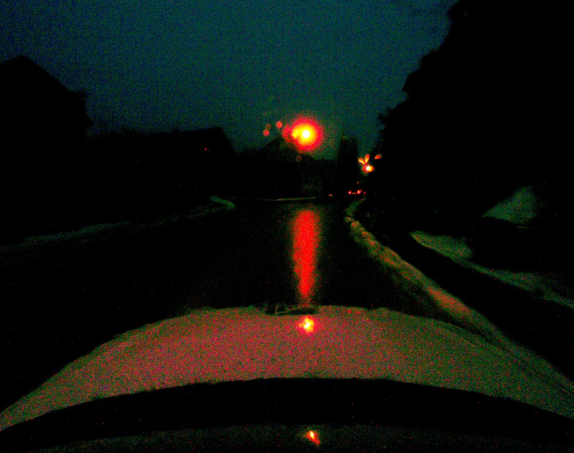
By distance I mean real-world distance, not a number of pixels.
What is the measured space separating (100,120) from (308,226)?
30.1ft

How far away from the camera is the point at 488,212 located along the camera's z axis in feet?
21.0

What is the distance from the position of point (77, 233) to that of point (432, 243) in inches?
397

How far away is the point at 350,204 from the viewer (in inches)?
1049

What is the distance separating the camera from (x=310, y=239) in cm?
952

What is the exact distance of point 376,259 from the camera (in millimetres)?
6739

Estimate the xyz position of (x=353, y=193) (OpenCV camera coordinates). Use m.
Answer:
(9.74, -4.74, 46.79)

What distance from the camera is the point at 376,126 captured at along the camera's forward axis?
1068 centimetres

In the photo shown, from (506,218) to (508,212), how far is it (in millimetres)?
207

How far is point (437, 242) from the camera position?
834 cm

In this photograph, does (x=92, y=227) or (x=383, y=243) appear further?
(x=92, y=227)

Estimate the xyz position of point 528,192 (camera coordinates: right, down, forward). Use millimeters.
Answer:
(3502, -478, 4627)

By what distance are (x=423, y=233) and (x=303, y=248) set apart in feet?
12.7

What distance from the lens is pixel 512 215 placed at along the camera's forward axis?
576 cm

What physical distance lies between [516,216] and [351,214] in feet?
37.2

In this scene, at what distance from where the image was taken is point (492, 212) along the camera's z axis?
629 cm

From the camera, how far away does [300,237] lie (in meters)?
9.87

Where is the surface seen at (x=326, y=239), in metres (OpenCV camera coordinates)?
(1.16, 0.38, 9.61)

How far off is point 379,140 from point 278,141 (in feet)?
135
